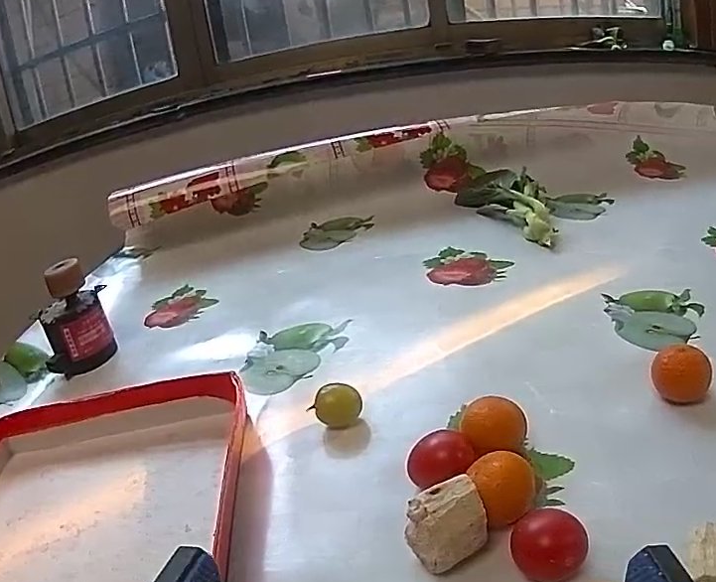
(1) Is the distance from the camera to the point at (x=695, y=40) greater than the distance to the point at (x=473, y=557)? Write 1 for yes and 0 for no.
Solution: 1
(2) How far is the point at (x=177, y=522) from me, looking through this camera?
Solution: 30.1 centimetres
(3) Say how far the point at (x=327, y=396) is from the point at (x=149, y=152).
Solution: 134.6 centimetres
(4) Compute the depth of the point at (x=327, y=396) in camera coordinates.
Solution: 35.2 centimetres
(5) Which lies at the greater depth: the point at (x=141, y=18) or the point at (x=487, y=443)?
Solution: the point at (x=141, y=18)
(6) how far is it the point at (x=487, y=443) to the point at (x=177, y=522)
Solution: 17.0 centimetres
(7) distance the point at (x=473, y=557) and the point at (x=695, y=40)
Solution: 149.4 centimetres
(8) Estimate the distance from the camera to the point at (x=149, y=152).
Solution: 151.3 centimetres
